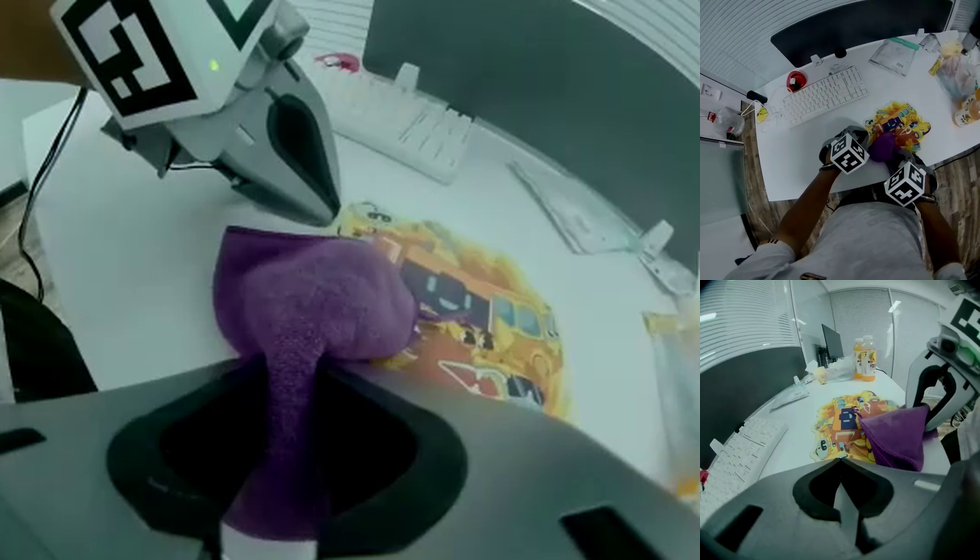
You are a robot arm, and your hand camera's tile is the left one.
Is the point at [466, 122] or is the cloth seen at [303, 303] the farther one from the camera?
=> point at [466, 122]
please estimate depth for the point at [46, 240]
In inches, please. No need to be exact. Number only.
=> 5
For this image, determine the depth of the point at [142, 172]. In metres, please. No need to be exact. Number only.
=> 0.18
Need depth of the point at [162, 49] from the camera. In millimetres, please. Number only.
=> 48
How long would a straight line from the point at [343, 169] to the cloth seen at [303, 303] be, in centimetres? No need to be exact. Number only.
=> 18
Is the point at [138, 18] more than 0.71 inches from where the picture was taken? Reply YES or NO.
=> YES
